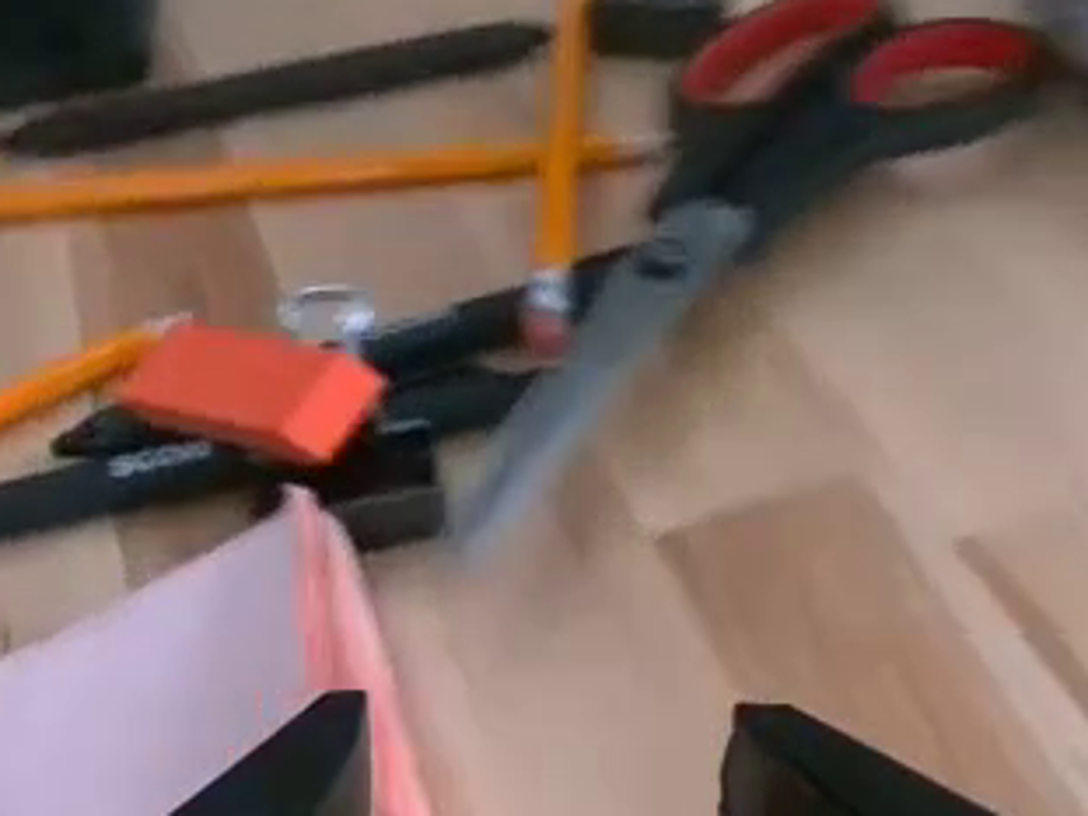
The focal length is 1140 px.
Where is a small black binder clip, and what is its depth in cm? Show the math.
Pixel: (659, 8)
Edge pixels: (592, 1), (729, 1)
Apparent size = 729 - 592 = 137 px
Actual size: about 3.3 cm
Depth = focal length * actual size / apparent size = 1140 * 3.3 / 137 = 27.5 cm
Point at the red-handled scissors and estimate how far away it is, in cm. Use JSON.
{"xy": [823, 92], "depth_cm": 23.4}
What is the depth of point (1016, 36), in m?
0.247
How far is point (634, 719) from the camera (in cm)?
17.3
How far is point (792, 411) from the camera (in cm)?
20.6
